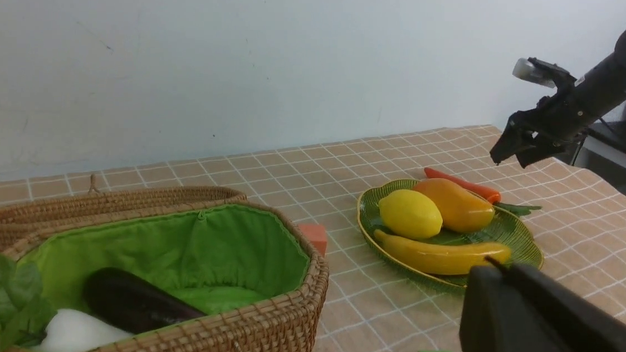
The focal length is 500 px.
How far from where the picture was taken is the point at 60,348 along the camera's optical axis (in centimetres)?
33.4

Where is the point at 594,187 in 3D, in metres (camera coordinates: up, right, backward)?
(-0.022, 0.519, -0.940)

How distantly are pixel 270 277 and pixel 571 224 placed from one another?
0.553 metres

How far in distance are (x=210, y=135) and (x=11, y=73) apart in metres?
0.284

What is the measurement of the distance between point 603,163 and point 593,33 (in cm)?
31.0

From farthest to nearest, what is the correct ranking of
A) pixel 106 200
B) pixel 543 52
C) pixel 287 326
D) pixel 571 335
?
pixel 543 52
pixel 106 200
pixel 287 326
pixel 571 335

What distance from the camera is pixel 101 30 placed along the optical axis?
2.101ft

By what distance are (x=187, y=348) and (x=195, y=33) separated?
485mm

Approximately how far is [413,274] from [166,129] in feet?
1.382

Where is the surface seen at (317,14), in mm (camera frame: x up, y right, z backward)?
(250, 6, -776)

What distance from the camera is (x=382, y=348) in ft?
1.666

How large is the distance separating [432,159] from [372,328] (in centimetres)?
48.0

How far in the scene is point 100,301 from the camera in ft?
1.370

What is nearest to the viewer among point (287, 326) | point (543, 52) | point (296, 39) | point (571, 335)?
point (571, 335)

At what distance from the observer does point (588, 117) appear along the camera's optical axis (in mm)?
649

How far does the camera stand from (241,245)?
0.498 m

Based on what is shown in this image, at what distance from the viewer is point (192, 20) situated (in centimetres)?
69.0

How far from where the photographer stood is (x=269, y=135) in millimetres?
858

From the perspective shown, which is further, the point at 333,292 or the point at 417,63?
the point at 417,63

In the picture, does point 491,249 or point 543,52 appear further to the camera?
point 543,52

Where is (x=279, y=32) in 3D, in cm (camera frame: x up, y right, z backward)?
(21.9, -5.1, -76.3)

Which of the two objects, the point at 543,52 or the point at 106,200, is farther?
the point at 543,52

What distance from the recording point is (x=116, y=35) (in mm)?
653
